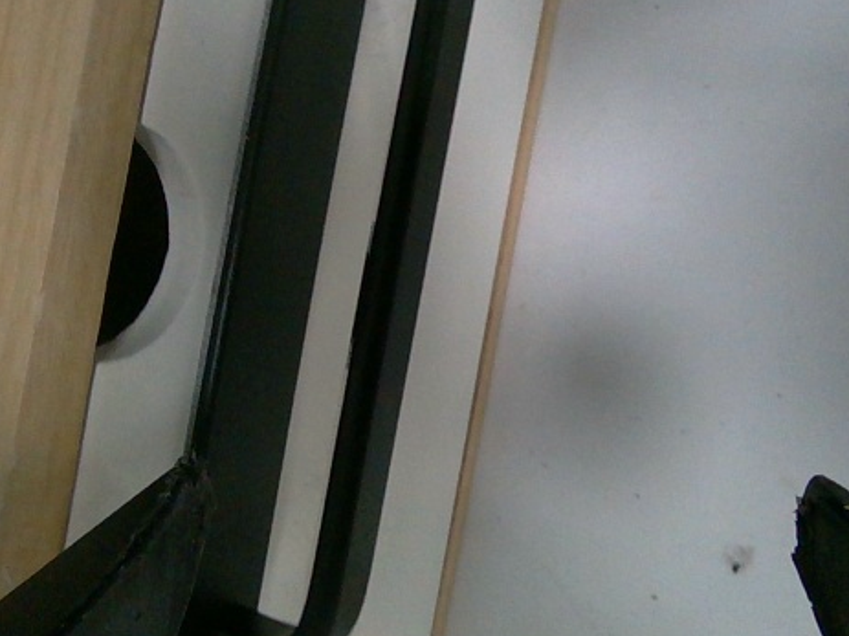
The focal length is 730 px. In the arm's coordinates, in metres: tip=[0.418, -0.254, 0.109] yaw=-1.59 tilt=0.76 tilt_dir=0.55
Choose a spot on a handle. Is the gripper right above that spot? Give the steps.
Handle: pixel (391, 323)
Going straight down, the gripper lands at: (673, 421)
Gap right in the image ≈ -0.033 m
Gap up in the image ≈ 0.023 m
Image right, in the arm's axes = (cos(yaw), sin(yaw)) = (cos(-1.59), sin(-1.59)) = (-0.019, -1.000)
Image up, in the arm's axes = (-sin(yaw), cos(yaw)) = (1.000, -0.019)
Move = gap right × image right + gap up × image up = -0.033 × (-0.019, -1.000) + 0.023 × (1.000, -0.019) = (0.024, 0.033) m
New position = tip + move = (0.418, -0.254) + (0.024, 0.033) = (0.442, -0.221) m
Distance to move = √(0.024² + 0.033²) = 0.041 m
Lined up (within 0.02 m)? 0.041 ≥ 0.02, so no
